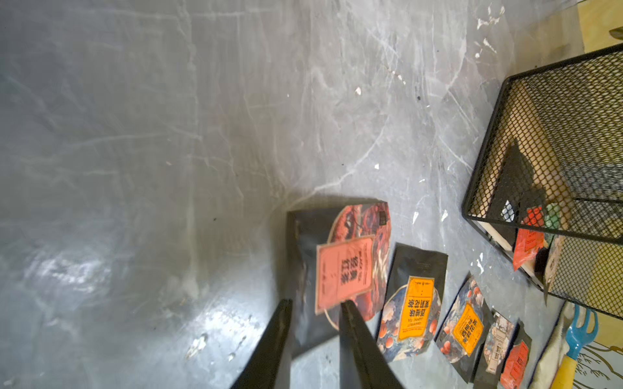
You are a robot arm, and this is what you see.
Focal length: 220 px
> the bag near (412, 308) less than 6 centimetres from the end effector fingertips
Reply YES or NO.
NO
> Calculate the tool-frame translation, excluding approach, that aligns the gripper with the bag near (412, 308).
right 8.5 centimetres, then down 8.2 centimetres
